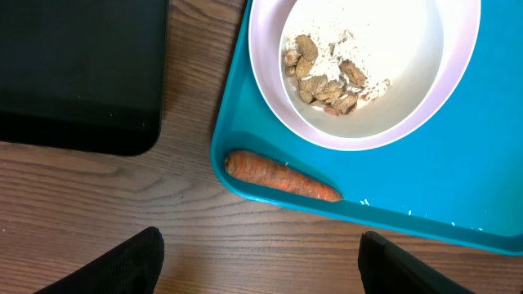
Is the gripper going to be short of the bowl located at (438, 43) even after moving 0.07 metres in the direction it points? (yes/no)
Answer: Yes
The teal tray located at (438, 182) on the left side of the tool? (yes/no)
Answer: No
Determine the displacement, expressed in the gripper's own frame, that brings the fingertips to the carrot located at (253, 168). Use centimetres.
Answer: Left by 0.7 centimetres, down by 4.5 centimetres, forward by 12.8 centimetres
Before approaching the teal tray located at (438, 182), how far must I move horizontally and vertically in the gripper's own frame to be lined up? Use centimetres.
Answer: Right by 19.2 centimetres, down by 8.8 centimetres
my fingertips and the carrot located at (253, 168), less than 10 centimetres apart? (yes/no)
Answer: No
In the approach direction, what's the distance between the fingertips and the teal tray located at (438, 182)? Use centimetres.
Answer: 17.1 centimetres
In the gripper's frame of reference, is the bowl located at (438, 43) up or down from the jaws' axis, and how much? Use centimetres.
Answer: Up by 5.6 centimetres
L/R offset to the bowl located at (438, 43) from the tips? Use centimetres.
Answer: Right by 13.0 centimetres
